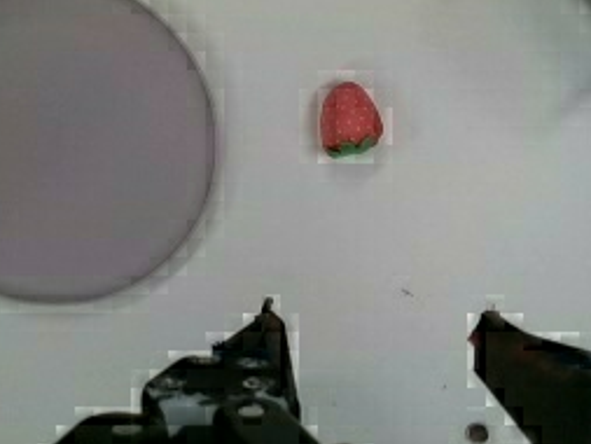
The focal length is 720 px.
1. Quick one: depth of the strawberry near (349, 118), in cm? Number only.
50.6
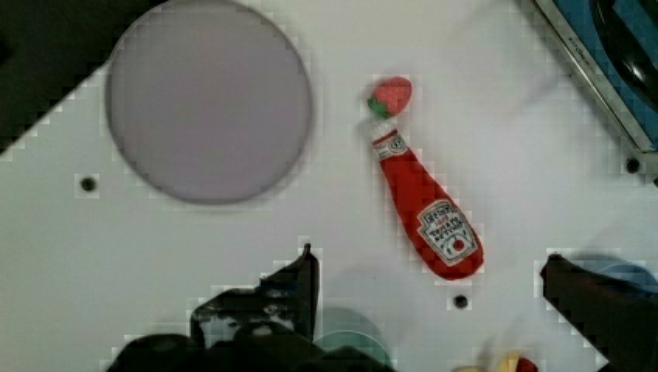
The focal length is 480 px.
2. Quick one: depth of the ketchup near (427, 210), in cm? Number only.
51.1
